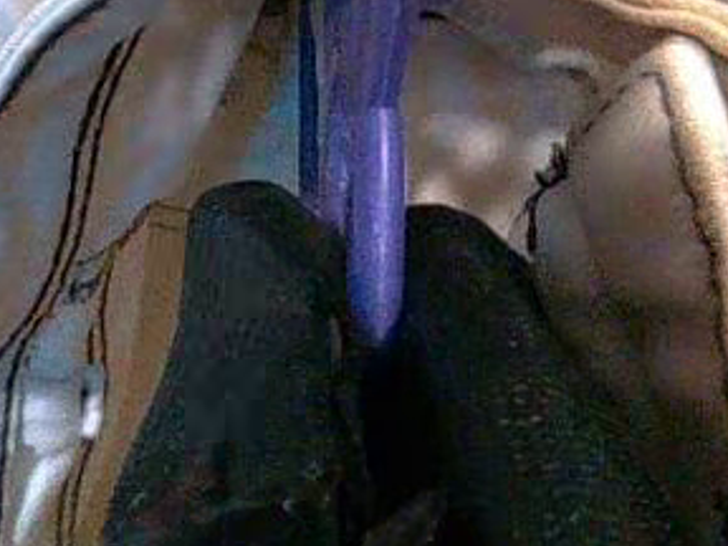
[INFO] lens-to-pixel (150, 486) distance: 6.2 centimetres
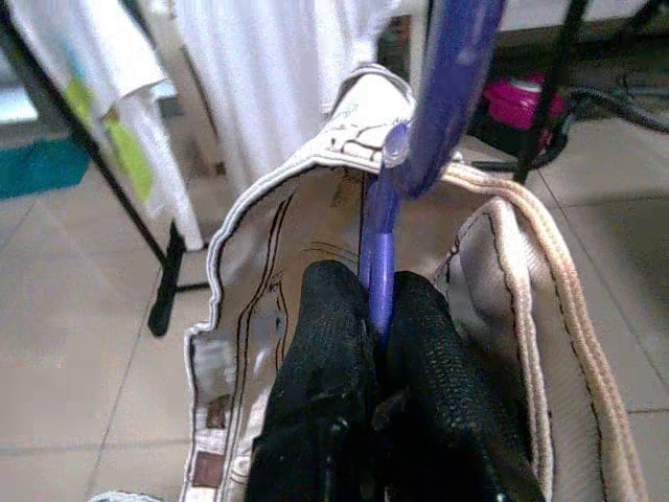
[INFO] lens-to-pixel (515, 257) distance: 7.9 centimetres
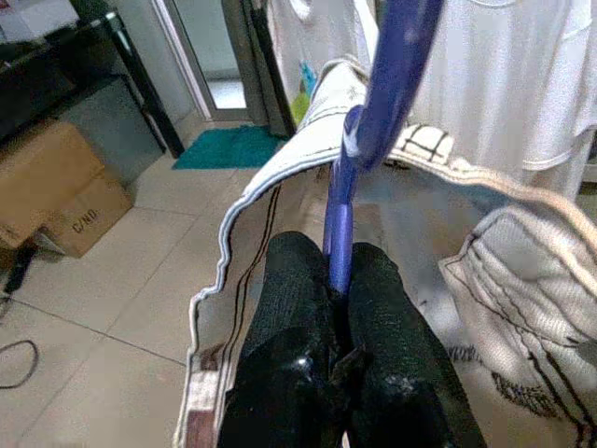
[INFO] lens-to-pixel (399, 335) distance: 6.1 centimetres
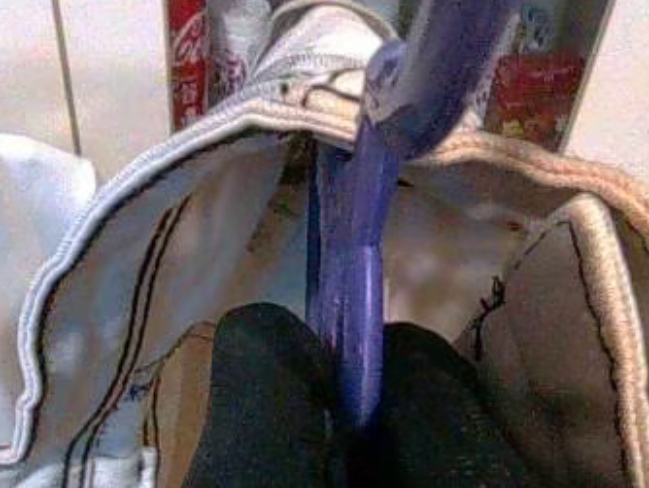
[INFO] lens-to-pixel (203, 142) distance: 9.0 centimetres
